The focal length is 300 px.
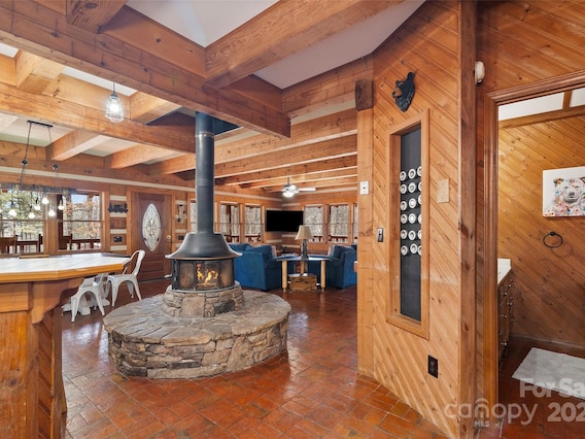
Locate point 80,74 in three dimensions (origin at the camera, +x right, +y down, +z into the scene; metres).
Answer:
(-2.09, -1.43, 2.98)

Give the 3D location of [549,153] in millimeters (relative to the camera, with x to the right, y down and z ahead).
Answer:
(2872, -742, 3279)

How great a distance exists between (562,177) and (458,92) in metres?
2.40

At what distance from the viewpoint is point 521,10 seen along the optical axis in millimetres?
1828

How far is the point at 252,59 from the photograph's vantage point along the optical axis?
6.80 feet

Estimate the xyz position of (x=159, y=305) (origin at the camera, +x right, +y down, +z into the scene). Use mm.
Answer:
(-1552, 1003, 3497)

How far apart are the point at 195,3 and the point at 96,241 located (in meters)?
5.96

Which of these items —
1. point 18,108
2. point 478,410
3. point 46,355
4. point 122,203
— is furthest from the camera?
point 122,203

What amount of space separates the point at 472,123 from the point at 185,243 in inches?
116

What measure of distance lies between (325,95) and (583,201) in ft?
9.53

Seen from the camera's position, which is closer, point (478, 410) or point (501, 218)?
point (478, 410)

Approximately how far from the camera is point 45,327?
62.5 inches

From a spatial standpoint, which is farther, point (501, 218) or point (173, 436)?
point (501, 218)

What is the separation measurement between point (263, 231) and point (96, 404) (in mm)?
8208

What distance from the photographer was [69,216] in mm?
6052

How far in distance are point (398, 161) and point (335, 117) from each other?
1.68 metres

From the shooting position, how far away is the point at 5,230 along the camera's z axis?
5299mm

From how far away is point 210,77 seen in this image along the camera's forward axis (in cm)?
240

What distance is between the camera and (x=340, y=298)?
17.3ft

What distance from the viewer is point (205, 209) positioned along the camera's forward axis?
11.3ft

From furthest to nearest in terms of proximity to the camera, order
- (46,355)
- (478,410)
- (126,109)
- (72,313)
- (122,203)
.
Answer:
1. (122,203)
2. (72,313)
3. (126,109)
4. (478,410)
5. (46,355)

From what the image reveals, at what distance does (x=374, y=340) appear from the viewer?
2.46m
